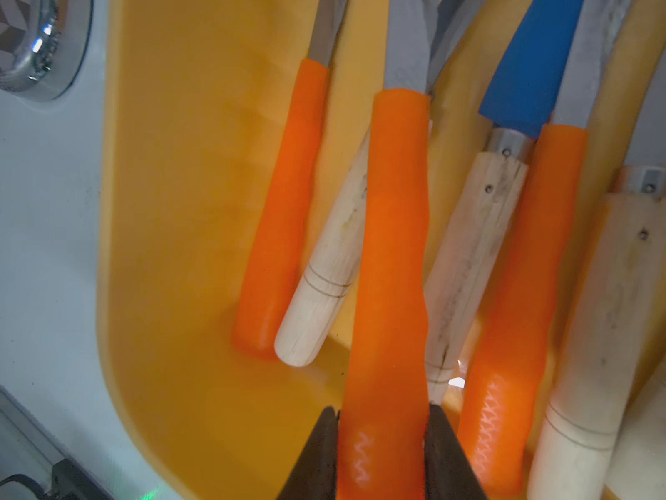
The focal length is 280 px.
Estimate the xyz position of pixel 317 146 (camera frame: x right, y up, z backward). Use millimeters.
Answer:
(-7, 49, -143)

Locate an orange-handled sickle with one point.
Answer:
(397, 242)

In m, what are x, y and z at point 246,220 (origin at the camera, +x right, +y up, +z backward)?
(-0.047, 0.015, -0.158)

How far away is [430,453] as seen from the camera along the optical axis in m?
0.072

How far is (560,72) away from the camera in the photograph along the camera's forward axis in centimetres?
9.5

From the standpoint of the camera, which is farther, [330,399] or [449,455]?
[330,399]

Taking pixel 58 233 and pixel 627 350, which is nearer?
pixel 627 350

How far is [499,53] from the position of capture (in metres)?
0.108

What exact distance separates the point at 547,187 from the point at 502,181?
1.6 cm

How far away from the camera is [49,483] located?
330mm

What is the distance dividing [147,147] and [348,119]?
84 millimetres

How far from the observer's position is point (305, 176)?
0.474 ft

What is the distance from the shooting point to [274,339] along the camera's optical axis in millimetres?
152

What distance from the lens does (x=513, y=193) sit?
0.330 ft

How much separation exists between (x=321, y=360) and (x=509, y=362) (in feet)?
0.316

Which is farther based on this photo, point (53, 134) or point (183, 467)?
point (53, 134)

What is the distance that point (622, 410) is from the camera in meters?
0.095

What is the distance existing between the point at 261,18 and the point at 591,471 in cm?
21.8
